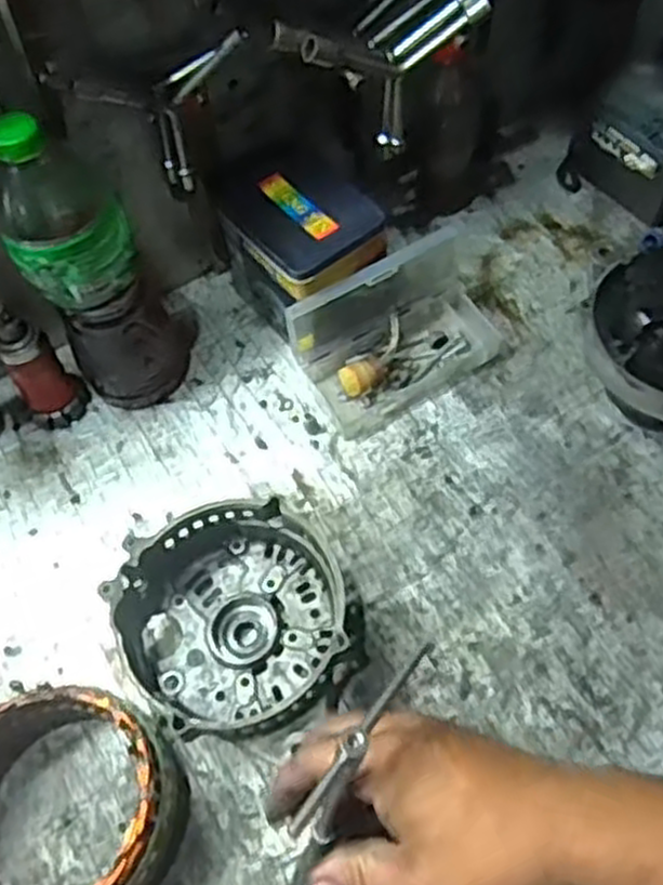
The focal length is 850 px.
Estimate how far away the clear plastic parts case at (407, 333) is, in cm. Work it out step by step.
Endpoints: (309, 378), (469, 296)
True span ≈ 14.6 cm
Span in pixels = √((469 − 309)² + (378 − 296)²) = 180 px
Depth = focal length × true span / span in pixels = 850 × 14.6 / 180 = 68.9 cm
